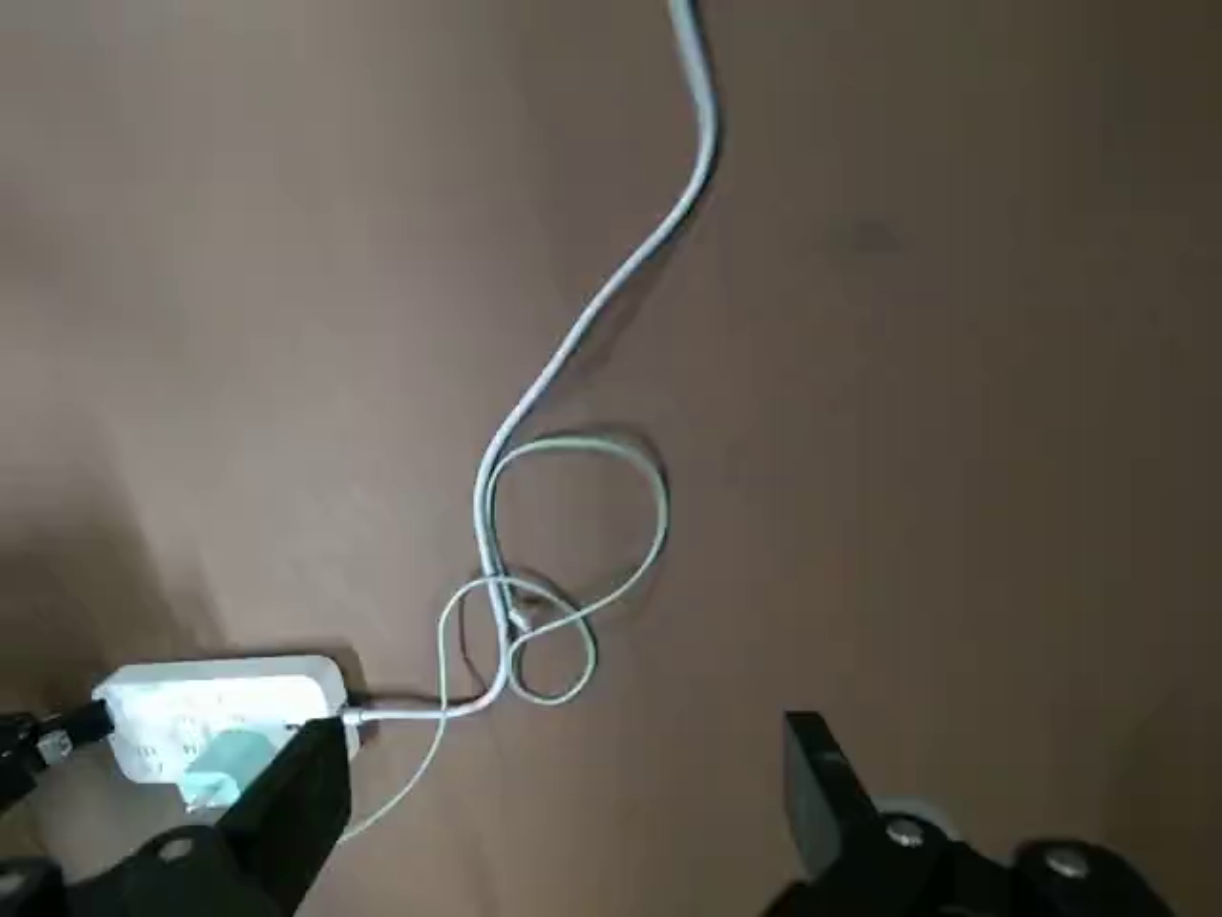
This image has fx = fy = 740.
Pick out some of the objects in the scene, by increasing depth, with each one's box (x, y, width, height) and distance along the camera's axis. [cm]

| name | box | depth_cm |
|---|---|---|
| white charger plug | [178, 730, 99, 82] | 50.0 |
| white cable | [342, 0, 376, 841] | 50.3 |
| white power strip | [94, 655, 254, 149] | 53.0 |

